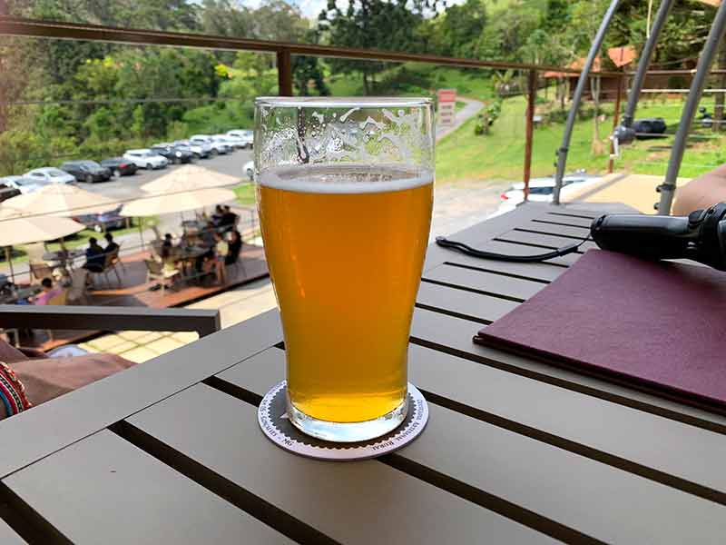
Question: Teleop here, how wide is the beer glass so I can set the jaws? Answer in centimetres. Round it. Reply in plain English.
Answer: The estimated width of the beer glass is 8 cm.

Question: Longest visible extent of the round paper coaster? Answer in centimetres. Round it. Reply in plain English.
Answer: The length of the round paper coaster is about 8 cm.

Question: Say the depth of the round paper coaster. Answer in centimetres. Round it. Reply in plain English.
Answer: The depth at the round paper coaster is 44 cm.

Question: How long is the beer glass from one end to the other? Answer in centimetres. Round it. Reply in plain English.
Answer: Taking its longest dimension, the beer glass measures about 17 cm.

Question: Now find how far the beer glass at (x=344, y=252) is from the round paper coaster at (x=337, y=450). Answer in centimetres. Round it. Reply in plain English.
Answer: The beer glass at (x=344, y=252) lies at a distance from the round paper coaster at (x=337, y=450) of about 10 cm.

